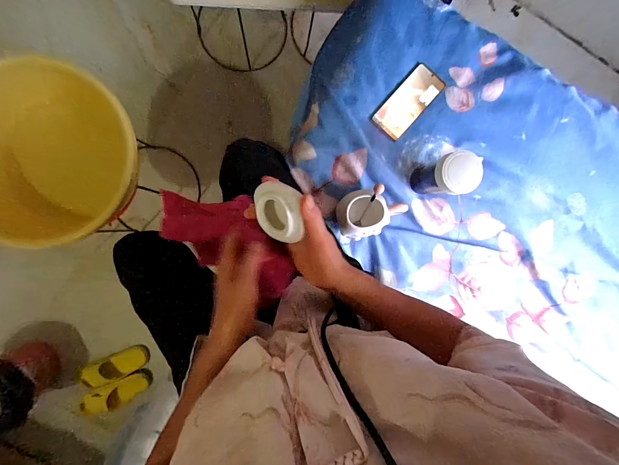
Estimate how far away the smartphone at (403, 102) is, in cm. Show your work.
Edges: (433, 73), (382, 131)
Actual size across the view ≈ 16.2 cm
Apparent size = sqrt((433 - 382)^2 + (131 - 73)^2) = 77 px
Focal length ≈ 290 px
Distance from the camera = focal length * actual size / apparent size = 290 * 16.2 / 77 = 61.0 cm
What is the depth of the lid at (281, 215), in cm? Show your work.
Edges: (278, 180), (278, 241)
Actual size across the view ≈ 7.6 cm
Apparent size = 241 - 180 = 61 px
Distance from the camera = focal length * actual size / apparent size = 290 * 7.6 / 61 = 36.1 cm
